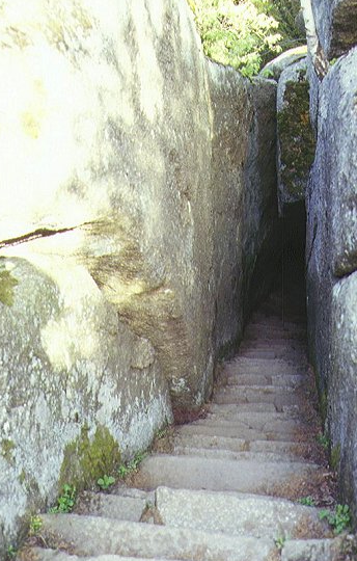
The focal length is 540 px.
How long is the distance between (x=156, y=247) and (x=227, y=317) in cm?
440

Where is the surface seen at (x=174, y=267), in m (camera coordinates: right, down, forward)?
(-0.03, -0.12, 5.25)

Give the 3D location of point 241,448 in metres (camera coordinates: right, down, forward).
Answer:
(0.63, 1.67, 5.31)

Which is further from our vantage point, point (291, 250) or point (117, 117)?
point (291, 250)

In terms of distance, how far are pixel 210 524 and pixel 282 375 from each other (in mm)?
4535

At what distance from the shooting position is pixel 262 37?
48.4 ft

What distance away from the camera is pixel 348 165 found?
179 inches

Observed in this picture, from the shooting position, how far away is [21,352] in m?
3.35

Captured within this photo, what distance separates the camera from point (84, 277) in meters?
4.28

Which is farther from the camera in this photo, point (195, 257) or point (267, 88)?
point (267, 88)

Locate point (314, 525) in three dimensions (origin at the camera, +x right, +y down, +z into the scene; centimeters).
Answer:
(88, 158, 340)

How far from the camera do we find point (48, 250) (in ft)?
12.7

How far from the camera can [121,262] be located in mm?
4381

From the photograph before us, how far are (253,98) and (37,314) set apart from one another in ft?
26.0

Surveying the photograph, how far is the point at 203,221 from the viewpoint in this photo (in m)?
6.79

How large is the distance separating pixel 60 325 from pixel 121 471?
55.9 inches

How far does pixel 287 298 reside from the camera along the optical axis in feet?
47.2

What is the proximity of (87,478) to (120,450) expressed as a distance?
2.02 feet

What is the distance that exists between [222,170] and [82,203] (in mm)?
5151

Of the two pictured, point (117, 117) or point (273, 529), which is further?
point (117, 117)

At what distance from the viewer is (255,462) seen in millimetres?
4545

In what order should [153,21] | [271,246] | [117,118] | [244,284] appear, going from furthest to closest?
[271,246] > [244,284] > [153,21] > [117,118]

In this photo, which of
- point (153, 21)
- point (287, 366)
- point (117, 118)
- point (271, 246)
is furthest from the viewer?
point (271, 246)
